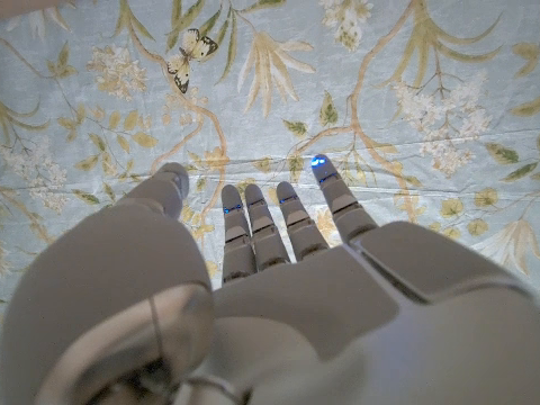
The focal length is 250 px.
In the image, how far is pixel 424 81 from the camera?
37.1 centimetres

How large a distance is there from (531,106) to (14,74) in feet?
2.559

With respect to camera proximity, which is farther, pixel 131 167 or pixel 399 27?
pixel 131 167

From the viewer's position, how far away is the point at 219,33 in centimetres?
36.0

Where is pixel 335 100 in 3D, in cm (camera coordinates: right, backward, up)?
(9.4, -38.0, 13.7)

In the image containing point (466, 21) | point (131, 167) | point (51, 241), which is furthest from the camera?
point (51, 241)

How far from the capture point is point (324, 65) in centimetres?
36.8

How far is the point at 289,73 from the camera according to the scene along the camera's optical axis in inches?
14.63

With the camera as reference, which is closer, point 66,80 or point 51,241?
point 66,80

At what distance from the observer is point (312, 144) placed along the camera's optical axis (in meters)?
0.398

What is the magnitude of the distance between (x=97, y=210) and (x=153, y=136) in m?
0.181

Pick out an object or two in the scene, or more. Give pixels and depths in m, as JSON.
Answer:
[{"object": "floral backdrop", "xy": [435, 101], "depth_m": 0.377}]

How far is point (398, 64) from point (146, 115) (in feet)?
1.246

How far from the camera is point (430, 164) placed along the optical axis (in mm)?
400

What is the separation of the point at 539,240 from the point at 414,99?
28.9 centimetres

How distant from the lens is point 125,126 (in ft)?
1.313

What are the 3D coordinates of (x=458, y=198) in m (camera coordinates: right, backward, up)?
(0.288, -0.414, 0.005)

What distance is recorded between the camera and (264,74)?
14.67 inches
